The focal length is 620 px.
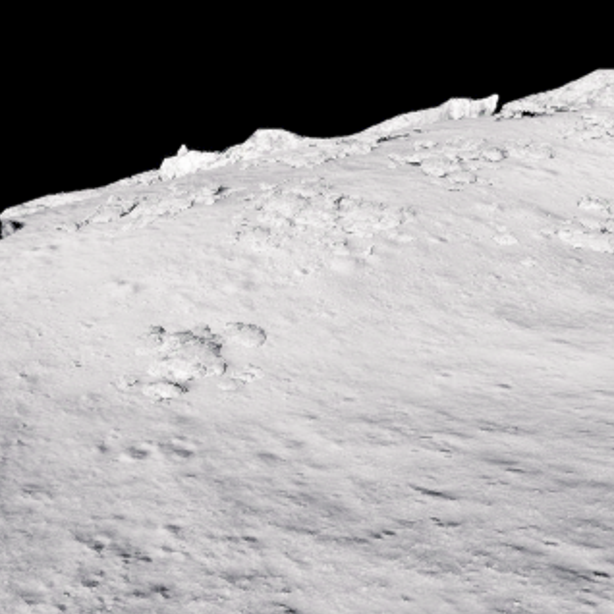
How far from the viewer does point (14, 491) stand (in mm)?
13002

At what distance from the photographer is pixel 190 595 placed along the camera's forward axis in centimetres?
957

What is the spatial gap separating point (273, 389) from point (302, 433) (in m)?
2.81

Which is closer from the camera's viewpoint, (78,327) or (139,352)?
(139,352)

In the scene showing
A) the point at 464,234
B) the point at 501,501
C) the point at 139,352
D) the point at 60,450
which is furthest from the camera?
the point at 464,234

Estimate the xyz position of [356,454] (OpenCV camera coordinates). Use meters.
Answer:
(1.12, 3.52, 14.64)

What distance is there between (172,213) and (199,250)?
579 cm

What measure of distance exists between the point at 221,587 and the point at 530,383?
1136 cm

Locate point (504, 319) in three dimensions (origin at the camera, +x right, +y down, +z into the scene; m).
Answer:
(6.29, 0.63, 22.18)

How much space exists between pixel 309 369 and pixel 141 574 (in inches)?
397

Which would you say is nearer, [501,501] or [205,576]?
[205,576]

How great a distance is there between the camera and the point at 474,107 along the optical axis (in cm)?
5636

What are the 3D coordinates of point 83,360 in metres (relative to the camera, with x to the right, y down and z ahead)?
(-7.66, 1.78, 20.31)

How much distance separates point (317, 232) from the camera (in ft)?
94.2

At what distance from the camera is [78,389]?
60.1 feet

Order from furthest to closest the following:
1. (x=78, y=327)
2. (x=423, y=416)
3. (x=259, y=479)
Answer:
(x=78, y=327)
(x=423, y=416)
(x=259, y=479)

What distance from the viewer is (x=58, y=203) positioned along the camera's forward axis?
4330 centimetres

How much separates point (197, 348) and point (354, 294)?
684 cm

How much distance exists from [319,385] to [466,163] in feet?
75.6

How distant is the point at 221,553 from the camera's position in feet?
35.3

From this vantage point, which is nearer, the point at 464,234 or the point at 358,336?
the point at 358,336

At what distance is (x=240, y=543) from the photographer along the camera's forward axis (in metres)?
11.1

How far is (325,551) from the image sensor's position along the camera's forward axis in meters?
10.8
